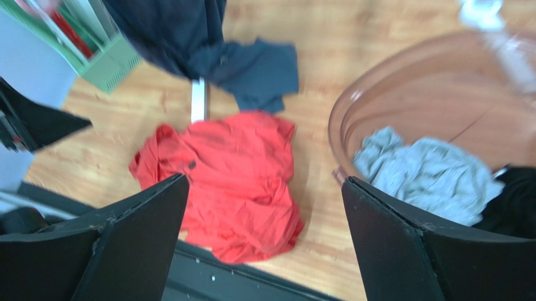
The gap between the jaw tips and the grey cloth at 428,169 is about 0.370 m.
